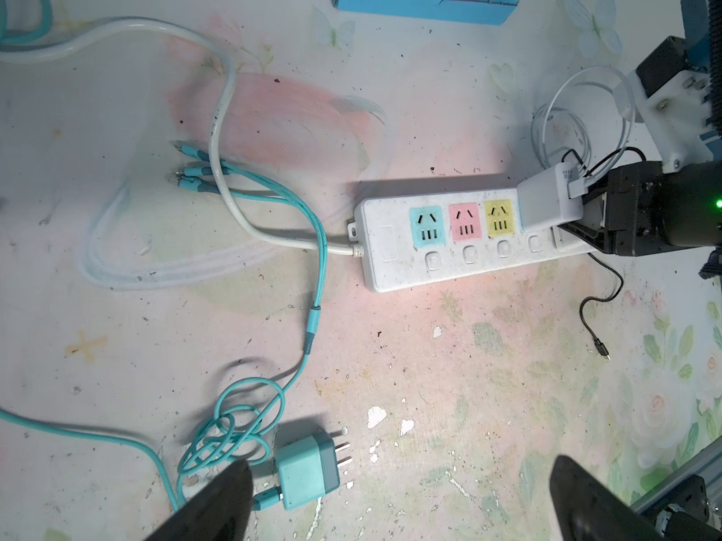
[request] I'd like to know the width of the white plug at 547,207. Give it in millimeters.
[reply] 48 mm
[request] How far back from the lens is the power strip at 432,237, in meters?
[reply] 0.280 m
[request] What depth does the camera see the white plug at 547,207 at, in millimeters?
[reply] 284 mm
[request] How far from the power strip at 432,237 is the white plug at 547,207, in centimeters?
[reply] 11.2 cm
